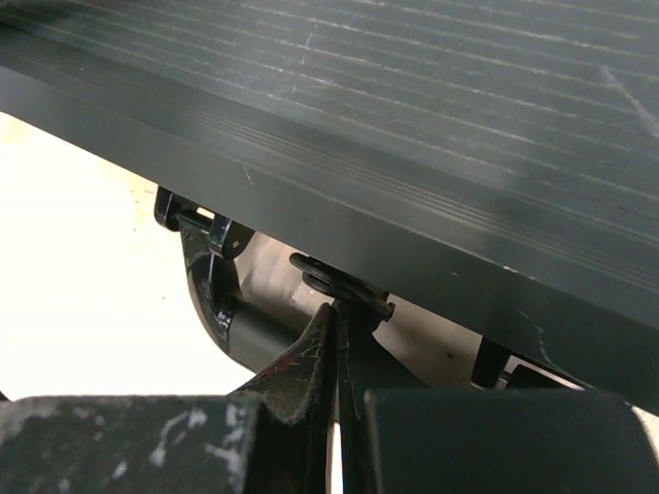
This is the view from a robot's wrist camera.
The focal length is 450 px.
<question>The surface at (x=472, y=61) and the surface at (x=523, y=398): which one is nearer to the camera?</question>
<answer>surface at (x=523, y=398)</answer>
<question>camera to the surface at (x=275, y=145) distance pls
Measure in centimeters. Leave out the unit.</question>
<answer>8.0</answer>
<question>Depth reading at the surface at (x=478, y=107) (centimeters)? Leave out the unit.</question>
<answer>6.7</answer>
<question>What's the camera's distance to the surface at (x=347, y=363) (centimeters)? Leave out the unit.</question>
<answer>9.2</answer>
